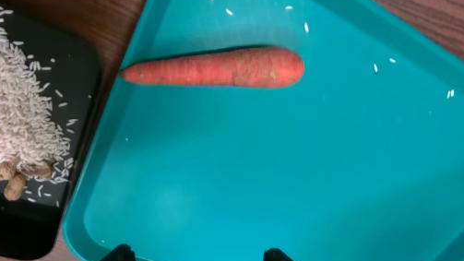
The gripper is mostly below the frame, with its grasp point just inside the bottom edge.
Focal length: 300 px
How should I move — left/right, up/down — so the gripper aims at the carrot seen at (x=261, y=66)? Slide 4.2 centimeters right and 3.6 centimeters up.
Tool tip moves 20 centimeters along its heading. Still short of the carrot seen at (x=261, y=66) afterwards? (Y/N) N
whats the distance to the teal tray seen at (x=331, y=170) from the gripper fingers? About 22.2 centimeters straight-line.
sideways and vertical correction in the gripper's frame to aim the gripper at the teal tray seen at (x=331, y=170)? Move the gripper 12.3 centimeters right and 6.4 centimeters down.
